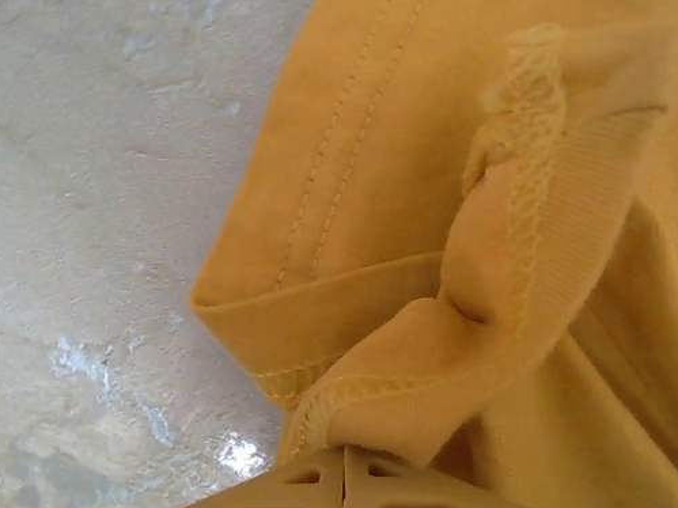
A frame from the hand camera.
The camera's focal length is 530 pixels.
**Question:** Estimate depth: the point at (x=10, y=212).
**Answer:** 135 mm

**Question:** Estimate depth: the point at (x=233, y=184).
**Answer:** 124 mm

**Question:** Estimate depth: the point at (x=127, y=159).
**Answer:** 130 mm

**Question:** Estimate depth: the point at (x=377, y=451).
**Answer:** 85 mm

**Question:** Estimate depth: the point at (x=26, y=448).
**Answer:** 132 mm

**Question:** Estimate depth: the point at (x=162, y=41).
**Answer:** 129 mm

